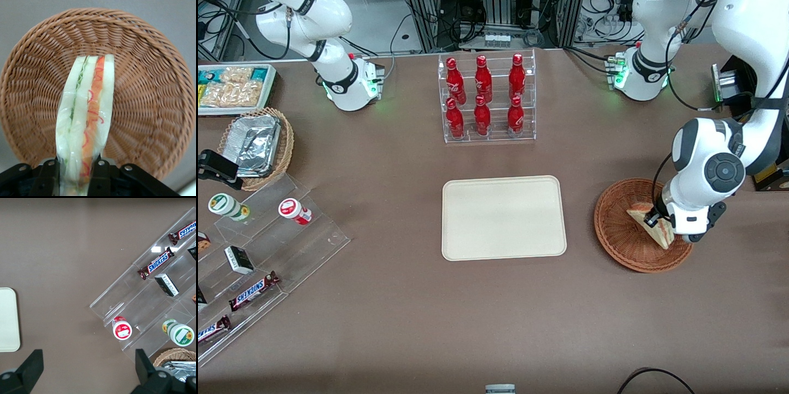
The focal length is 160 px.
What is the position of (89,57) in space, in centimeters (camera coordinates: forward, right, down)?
(18.7, -1.0, -4.7)

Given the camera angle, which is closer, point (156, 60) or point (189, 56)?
point (156, 60)

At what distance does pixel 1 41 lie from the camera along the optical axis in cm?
27.5

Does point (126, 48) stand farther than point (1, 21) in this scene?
No

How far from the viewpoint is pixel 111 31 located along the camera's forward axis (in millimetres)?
219

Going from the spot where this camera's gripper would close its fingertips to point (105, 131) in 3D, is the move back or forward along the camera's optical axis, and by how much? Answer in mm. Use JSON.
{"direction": "back", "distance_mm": 21}

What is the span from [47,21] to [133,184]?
0.21m

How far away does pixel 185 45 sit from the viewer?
0.25 meters

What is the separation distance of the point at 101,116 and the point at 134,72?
130 millimetres

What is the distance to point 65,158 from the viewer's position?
0.421ft

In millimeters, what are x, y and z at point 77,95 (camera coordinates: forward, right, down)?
(157, -20, -3)

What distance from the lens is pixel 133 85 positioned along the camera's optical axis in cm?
25.6

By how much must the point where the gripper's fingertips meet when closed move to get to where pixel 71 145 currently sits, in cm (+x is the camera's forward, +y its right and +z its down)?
(-3.0, -0.5, -1.5)

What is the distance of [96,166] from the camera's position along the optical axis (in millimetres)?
112

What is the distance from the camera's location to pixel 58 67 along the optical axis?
0.26m

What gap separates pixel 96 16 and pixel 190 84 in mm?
148

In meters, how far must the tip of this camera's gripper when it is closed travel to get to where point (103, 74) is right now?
0.09

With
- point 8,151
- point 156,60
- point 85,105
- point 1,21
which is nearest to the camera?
point 85,105

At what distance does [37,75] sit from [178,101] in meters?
0.23

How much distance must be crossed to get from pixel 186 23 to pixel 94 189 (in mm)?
267

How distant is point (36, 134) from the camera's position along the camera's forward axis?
0.940ft

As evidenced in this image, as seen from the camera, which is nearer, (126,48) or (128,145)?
(126,48)

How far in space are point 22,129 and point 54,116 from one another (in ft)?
0.20

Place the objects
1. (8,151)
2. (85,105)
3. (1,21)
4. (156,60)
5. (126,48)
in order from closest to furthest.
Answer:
1. (85,105)
2. (156,60)
3. (126,48)
4. (1,21)
5. (8,151)

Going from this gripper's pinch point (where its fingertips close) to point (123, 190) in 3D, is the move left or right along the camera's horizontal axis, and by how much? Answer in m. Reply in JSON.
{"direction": "right", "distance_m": 0.034}

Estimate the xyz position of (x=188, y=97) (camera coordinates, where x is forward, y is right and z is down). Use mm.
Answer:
(211, 119, -1)

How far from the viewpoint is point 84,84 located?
16.4 centimetres
